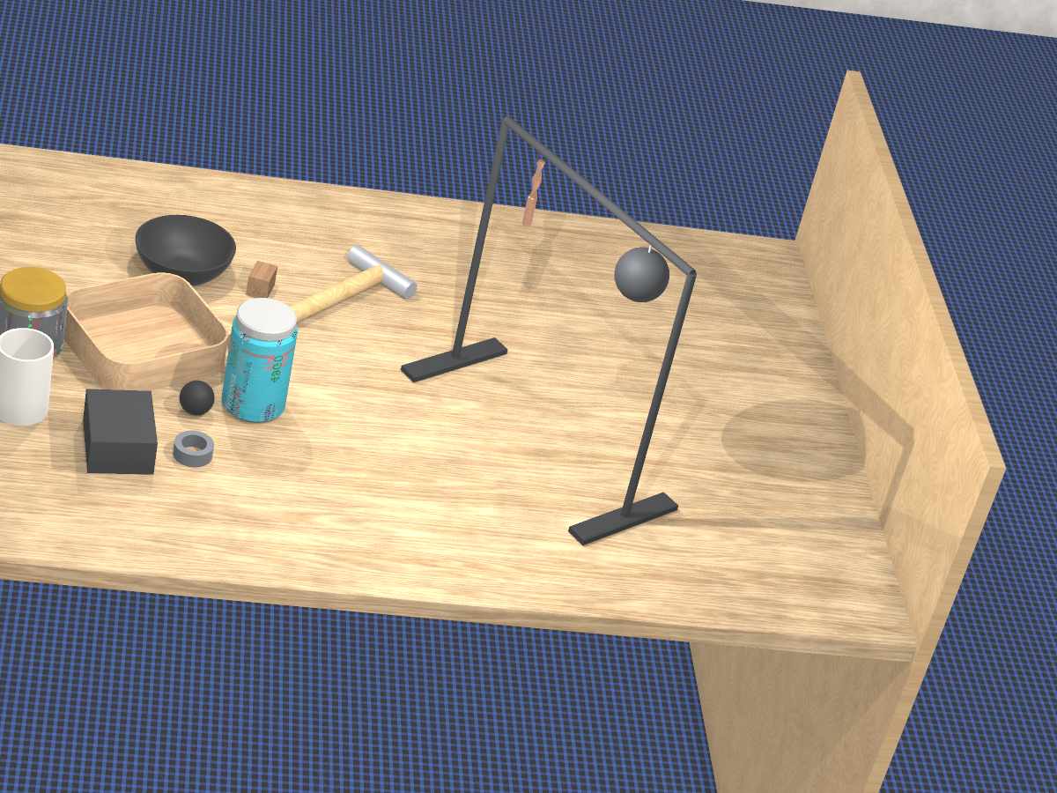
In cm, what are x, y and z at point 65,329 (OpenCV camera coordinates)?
(-60.2, -8.6, 316.0)

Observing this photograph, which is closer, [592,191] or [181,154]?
[592,191]

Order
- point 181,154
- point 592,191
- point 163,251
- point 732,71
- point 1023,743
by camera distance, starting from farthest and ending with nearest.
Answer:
point 732,71, point 181,154, point 1023,743, point 163,251, point 592,191

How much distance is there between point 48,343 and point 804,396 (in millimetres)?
1055

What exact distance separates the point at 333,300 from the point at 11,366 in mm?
525

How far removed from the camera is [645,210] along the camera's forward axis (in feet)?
17.074

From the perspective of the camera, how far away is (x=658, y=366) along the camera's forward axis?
133.13 inches

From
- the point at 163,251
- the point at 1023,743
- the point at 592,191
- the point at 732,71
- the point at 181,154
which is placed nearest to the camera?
the point at 592,191

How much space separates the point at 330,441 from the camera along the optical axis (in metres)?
3.108

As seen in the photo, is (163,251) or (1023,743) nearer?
(163,251)

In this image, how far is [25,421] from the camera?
9.884 ft

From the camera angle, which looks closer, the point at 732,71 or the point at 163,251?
the point at 163,251

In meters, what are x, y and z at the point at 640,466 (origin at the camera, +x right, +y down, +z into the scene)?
(0.140, 0.087, 3.032)

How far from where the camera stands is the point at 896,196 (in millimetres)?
3291

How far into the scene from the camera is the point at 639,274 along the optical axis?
2904 millimetres

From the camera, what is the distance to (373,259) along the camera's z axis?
3.412 metres

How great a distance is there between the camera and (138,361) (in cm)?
315.9

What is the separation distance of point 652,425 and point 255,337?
1.656ft

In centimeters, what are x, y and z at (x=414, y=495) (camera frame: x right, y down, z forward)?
(-14.3, 12.4, 305.3)

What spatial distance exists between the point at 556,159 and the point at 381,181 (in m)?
2.119

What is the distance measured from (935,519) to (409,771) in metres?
1.105

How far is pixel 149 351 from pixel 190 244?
246 millimetres

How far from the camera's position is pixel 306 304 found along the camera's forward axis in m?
3.297
